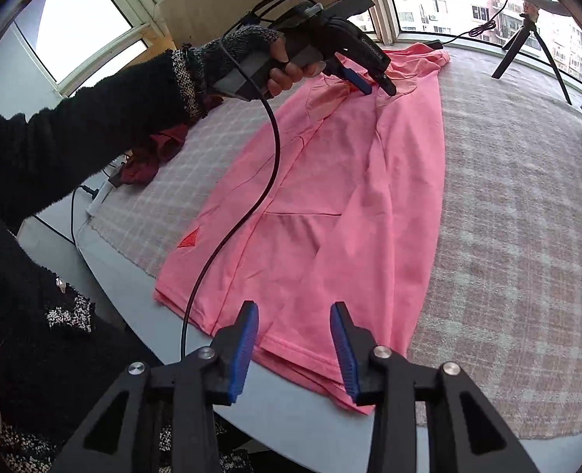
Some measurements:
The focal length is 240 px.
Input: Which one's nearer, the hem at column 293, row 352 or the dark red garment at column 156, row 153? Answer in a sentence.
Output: Weighing the hem at column 293, row 352 against the dark red garment at column 156, row 153 for camera distance, the nearer is the hem.
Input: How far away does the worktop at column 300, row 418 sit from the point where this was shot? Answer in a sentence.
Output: The camera sees the worktop at column 300, row 418 at a depth of 0.139 meters.
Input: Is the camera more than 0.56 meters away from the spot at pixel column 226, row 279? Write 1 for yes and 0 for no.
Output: 0
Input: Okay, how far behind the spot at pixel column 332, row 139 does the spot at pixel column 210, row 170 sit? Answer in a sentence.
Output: The depth offset of the spot at pixel column 210, row 170 relative to the spot at pixel column 332, row 139 is 0.065 meters.
